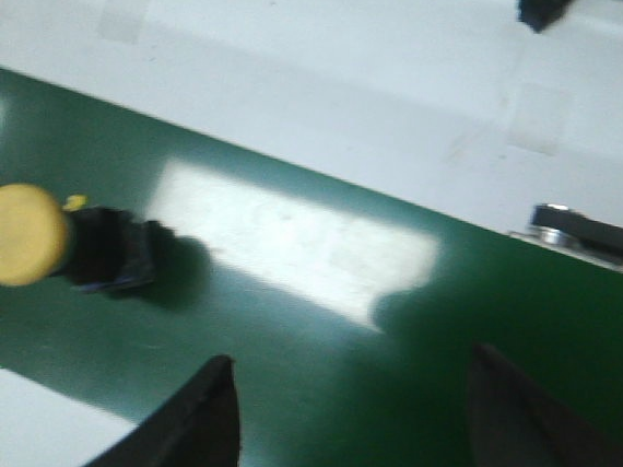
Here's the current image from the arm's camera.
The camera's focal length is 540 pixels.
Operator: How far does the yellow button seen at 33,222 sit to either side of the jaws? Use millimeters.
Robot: Roughly 109 millimeters to the left for the yellow button seen at 33,222.
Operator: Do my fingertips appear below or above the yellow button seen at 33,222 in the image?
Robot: In the image, the fingertips are below the yellow button seen at 33,222.
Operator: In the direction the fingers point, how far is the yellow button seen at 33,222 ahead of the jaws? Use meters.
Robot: Around 0.075 meters forward.
